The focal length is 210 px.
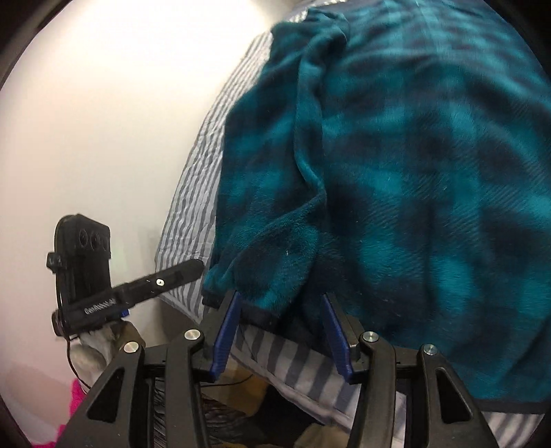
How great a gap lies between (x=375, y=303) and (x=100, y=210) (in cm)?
39.7

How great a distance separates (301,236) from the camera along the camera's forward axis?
0.398 ft

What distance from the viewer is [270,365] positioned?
4.80 inches

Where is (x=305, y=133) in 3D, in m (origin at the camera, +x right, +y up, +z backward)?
(0.020, 0.074, -0.136)

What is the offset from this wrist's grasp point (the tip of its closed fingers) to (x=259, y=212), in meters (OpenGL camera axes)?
(-0.013, 0.054, -0.013)

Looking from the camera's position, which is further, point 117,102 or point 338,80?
point 117,102

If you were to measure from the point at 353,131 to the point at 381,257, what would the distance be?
84 mm

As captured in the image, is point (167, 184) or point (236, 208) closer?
point (236, 208)

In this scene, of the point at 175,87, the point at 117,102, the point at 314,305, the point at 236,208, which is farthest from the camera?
the point at 175,87

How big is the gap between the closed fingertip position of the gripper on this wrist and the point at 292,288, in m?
0.016

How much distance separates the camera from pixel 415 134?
9.2 centimetres

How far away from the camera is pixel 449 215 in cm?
7.4

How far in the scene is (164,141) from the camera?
329mm

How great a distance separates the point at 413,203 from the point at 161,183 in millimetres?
389

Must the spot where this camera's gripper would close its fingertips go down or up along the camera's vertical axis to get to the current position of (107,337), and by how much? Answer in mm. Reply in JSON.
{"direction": "down", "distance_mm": 57}

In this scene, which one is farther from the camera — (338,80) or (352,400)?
(338,80)

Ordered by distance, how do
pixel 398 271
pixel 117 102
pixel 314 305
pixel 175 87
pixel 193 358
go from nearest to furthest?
1. pixel 193 358
2. pixel 398 271
3. pixel 314 305
4. pixel 117 102
5. pixel 175 87

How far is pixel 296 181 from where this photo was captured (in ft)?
0.435

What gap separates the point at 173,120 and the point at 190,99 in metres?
0.061

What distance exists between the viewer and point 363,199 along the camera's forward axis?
10.7 cm

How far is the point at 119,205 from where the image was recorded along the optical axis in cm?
29.4

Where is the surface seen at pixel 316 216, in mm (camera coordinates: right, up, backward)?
(23, 12, -121)

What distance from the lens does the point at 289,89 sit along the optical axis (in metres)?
0.160

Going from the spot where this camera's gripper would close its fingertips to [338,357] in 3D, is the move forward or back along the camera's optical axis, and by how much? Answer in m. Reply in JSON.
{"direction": "back", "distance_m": 0.055}

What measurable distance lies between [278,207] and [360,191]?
0.052 metres

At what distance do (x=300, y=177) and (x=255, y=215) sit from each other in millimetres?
40

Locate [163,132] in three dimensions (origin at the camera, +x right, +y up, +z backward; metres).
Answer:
(-0.212, 0.198, -0.322)
